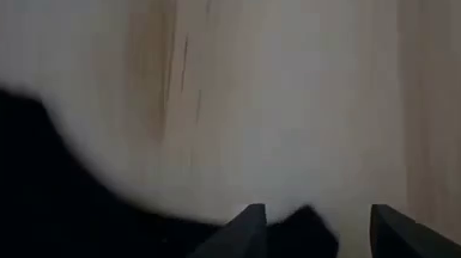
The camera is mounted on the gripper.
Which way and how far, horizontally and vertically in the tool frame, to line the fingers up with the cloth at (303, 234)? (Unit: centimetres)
Left: 0.1cm, down: 3.9cm.

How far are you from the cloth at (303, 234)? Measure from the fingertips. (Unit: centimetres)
6.7cm.

